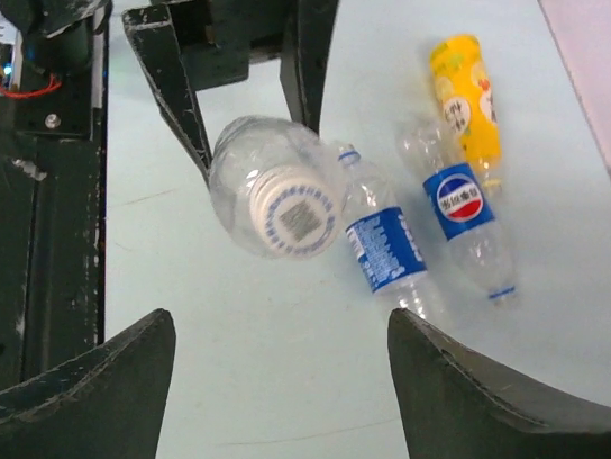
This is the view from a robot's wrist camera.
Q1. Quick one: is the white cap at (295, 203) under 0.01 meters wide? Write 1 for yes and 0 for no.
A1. 0

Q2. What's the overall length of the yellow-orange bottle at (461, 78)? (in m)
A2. 0.209 meters

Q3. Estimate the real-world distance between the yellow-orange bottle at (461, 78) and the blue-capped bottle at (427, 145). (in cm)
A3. 10.7 centimeters

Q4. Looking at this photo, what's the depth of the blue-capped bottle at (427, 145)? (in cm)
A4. 58.2 centimeters

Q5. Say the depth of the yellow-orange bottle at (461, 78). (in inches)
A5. 23.9 inches

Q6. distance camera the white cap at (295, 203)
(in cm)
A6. 16.3 centimeters

